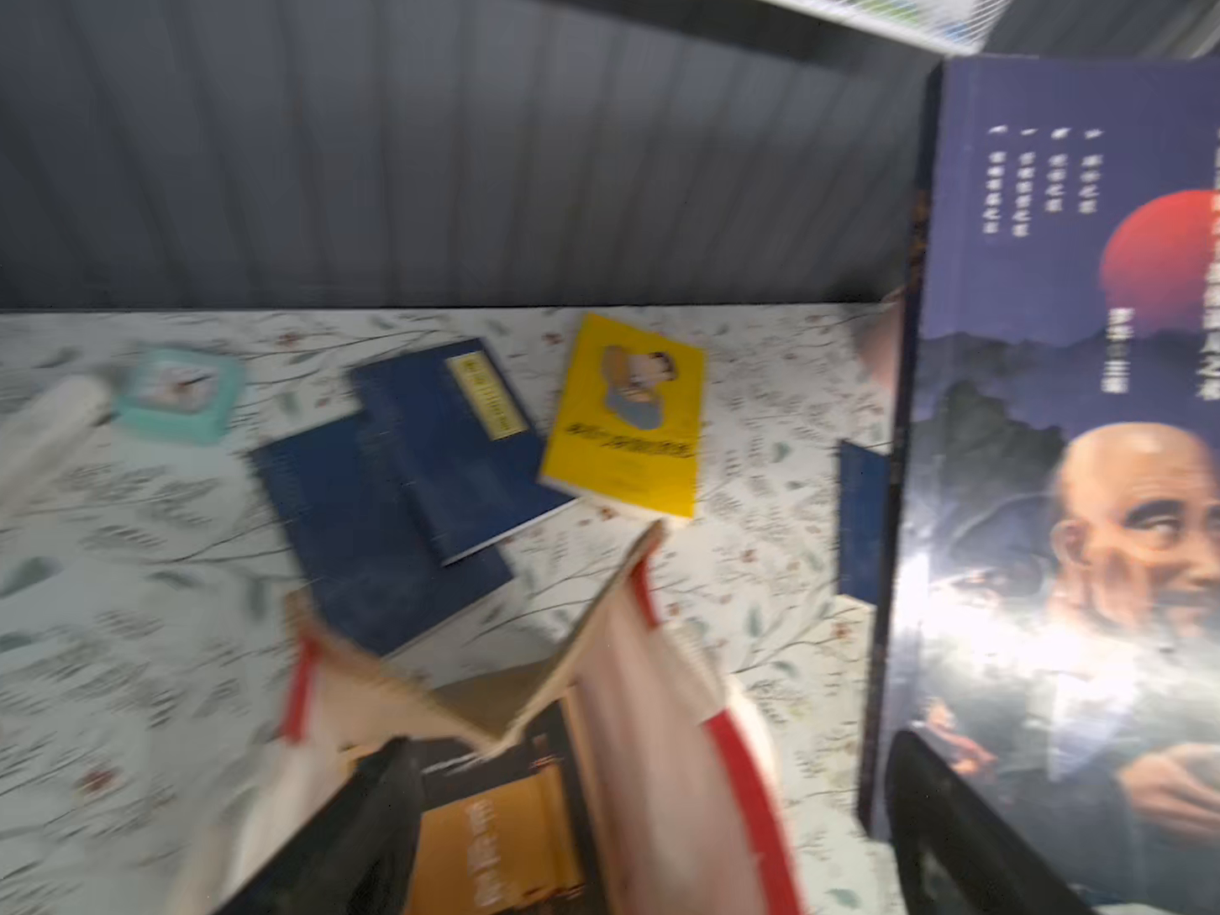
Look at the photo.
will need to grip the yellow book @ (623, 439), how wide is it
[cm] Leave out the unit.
14

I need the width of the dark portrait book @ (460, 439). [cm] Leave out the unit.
12

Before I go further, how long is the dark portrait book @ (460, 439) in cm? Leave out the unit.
18

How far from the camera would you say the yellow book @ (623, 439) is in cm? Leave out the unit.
54

